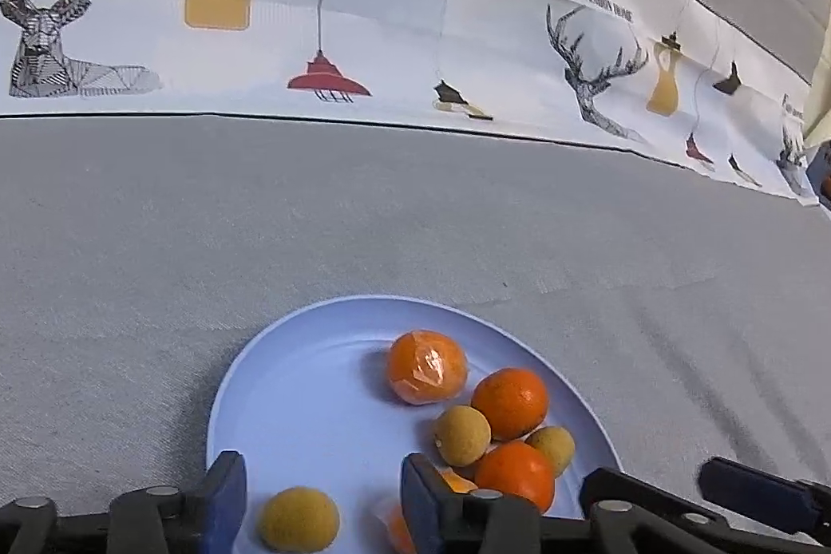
Input: If the robot picked up the pale blue plate seen at (306, 403), would it need to carry it left or right to reach the orange seen at (510, 400)?
Output: Right
Input: Does the width of the yellow-green round fruit seen at (302, 519) exceed 0.02 m?
Output: Yep
Input: Relative to the orange seen at (510, 400), tell me if the yellow-green round fruit seen at (302, 519) is right or left in the image.
Output: Left
Input: Tell me if the orange seen at (510, 400) is up or down from the yellow-green round fruit seen at (302, 519) in this photo.
Output: Up
Input: To get the yellow-green round fruit seen at (302, 519) onto the pale blue plate seen at (306, 403), is the required image direction down or up?
Output: Up
